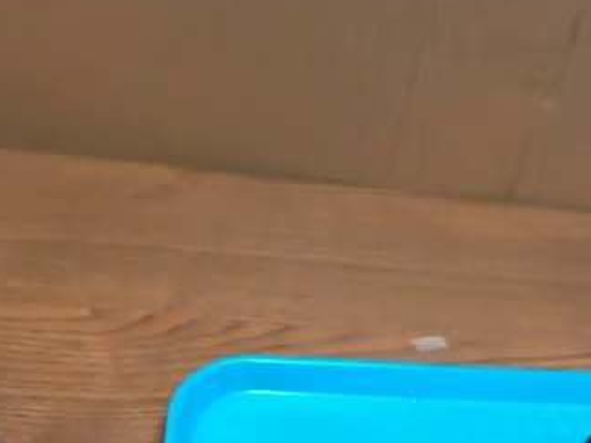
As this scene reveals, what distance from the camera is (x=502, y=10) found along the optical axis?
55.8cm

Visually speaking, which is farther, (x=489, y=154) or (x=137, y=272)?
(x=489, y=154)

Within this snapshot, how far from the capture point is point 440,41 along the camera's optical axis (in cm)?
56.9

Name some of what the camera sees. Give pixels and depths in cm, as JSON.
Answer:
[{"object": "cardboard wall", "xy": [285, 48], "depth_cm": 56.7}]

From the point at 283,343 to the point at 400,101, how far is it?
0.312 m

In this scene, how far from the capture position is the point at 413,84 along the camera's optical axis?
590 millimetres

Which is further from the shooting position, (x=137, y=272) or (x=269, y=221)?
(x=269, y=221)

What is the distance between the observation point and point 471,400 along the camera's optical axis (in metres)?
0.359

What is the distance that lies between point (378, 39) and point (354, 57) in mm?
27

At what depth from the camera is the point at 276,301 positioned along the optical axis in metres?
0.428

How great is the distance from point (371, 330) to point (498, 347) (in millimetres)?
92

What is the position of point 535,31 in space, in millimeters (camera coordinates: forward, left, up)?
(572, -228, 179)

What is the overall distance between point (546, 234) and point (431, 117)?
0.545 feet

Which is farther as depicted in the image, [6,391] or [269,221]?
[269,221]

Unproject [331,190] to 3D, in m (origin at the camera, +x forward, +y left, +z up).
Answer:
(0.617, -0.037, 0.031)

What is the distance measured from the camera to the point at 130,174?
0.582m

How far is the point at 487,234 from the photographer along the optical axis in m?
0.582

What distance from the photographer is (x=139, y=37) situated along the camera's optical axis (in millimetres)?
556
